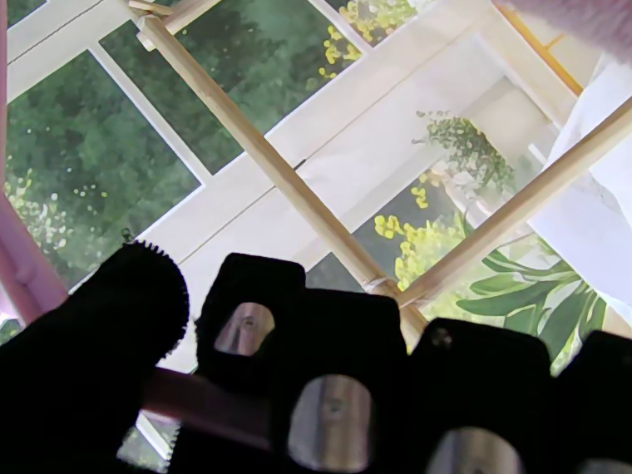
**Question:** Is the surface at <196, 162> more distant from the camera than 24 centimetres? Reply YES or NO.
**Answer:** YES

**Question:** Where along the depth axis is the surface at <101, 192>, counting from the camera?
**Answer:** The surface at <101, 192> lies at roughly 47.5 centimetres from the camera.

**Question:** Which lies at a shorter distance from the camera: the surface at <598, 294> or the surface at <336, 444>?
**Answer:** Between the surface at <598, 294> and the surface at <336, 444>, the one closer to the camera is the surface at <336, 444>.

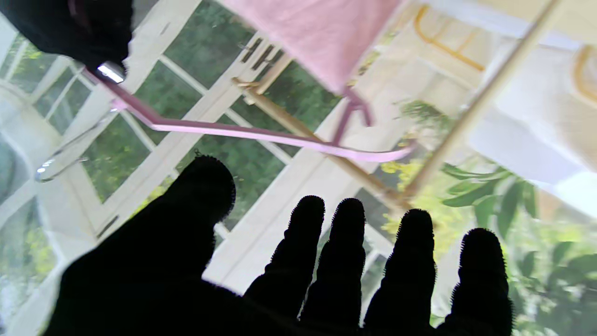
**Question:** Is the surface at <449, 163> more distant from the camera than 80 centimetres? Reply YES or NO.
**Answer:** NO

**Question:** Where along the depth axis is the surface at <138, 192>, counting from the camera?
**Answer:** The surface at <138, 192> lies at roughly 58.5 centimetres from the camera.

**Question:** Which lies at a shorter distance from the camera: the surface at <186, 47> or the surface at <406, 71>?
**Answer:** Between the surface at <186, 47> and the surface at <406, 71>, the one closer to the camera is the surface at <406, 71>.

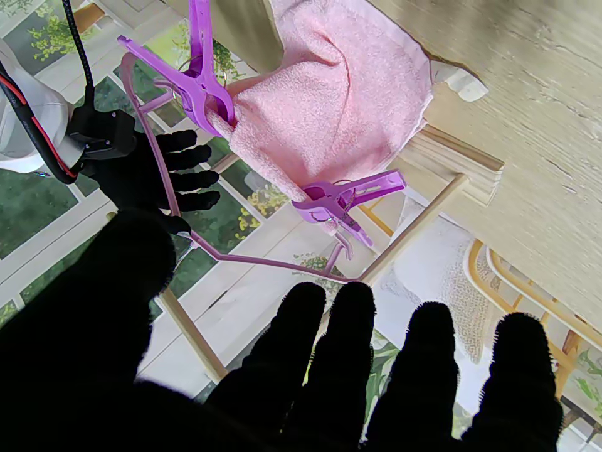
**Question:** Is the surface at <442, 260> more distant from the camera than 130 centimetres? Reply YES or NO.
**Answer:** NO

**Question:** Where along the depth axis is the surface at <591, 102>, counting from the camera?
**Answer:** The surface at <591, 102> lies at roughly 23.3 centimetres from the camera.

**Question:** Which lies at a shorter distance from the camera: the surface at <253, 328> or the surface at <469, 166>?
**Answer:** Between the surface at <253, 328> and the surface at <469, 166>, the one closer to the camera is the surface at <469, 166>.

